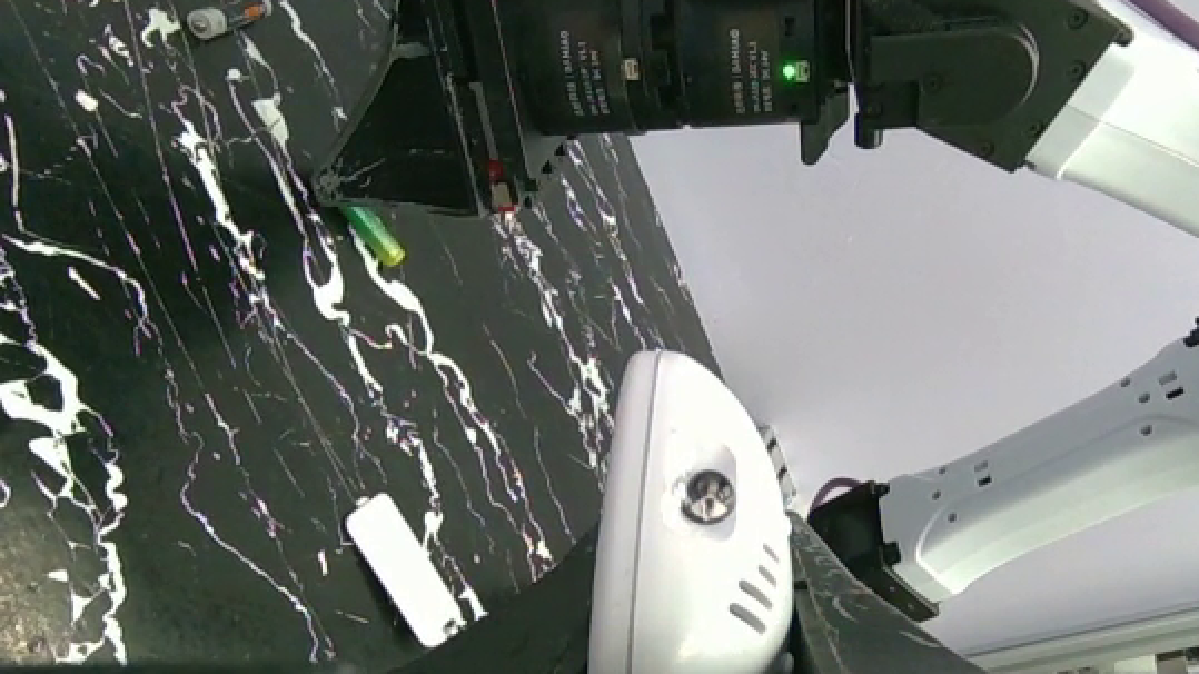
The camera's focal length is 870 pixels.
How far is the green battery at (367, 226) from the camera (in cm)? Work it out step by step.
Actual size ≈ 3.0 cm
Edges: (350, 207), (399, 262)
Size in pixels = √((399 - 350)² + (262 - 207)²) = 74 px
Distance = focal length × actual size / size in pixels = 870 × 3.0 / 74 = 35.3 cm
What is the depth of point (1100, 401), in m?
0.455
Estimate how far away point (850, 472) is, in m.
0.853
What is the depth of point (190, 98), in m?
0.310
